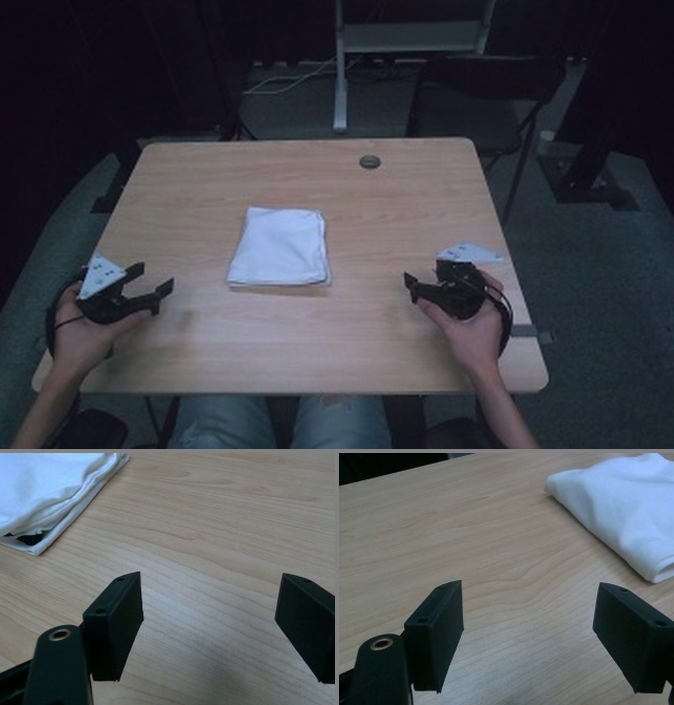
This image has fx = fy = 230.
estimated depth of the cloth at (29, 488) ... 9.0 inches.
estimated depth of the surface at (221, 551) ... 7.1 inches.
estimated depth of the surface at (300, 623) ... 3.1 inches.
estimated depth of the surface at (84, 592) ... 6.8 inches.
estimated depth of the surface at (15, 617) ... 6.6 inches.
